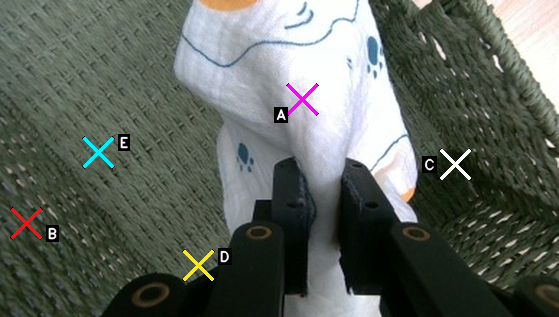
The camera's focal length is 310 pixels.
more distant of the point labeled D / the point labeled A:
the point labeled D
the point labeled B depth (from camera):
19 centimetres
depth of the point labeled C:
24 centimetres
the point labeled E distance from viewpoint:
24 centimetres
